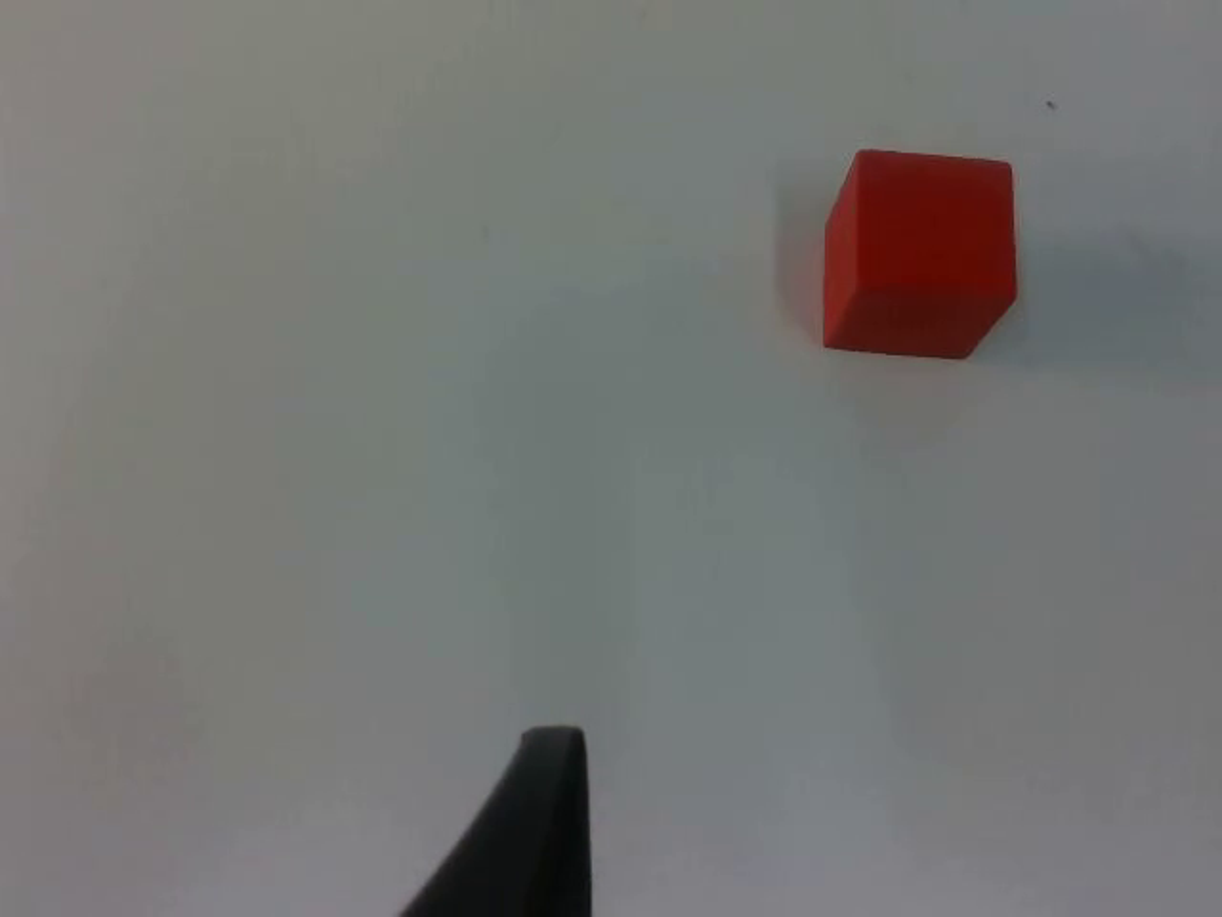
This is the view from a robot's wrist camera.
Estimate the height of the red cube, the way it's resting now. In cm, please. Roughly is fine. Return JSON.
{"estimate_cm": 5}
